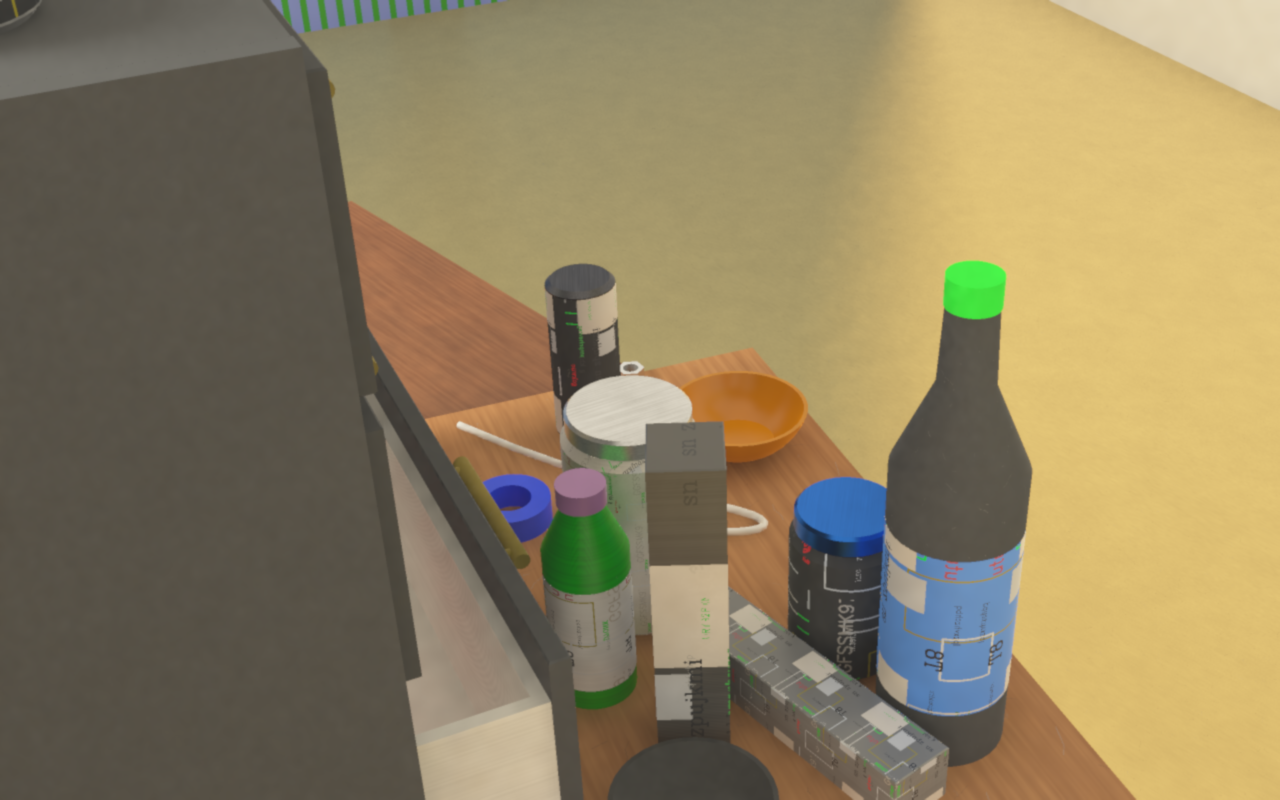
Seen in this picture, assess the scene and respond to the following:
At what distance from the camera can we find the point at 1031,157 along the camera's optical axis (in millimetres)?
3410

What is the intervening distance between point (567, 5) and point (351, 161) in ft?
3.909

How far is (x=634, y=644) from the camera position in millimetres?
938

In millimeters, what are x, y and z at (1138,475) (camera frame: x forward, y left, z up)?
(2369, -773, -117)

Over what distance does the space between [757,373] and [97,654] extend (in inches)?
26.58

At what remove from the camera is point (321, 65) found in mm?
560

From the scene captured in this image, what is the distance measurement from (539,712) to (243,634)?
0.584 feet

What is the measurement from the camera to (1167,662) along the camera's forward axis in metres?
2.011

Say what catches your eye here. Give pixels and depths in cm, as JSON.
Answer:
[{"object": "can", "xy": [581, 330], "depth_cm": 112.7}, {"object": "jar", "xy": [838, 571], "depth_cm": 89.7}]

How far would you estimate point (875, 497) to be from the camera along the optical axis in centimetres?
92.1

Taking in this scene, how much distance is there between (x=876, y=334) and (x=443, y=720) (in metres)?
1.964

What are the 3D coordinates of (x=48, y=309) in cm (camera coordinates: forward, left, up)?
(53.8, 20.8, 3.2)

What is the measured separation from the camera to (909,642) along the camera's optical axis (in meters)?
0.848

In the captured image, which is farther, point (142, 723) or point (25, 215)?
point (142, 723)

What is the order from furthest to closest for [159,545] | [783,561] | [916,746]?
[783,561], [916,746], [159,545]

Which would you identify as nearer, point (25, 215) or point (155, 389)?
point (25, 215)

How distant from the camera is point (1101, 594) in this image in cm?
213.3

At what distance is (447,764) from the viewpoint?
2.466 feet
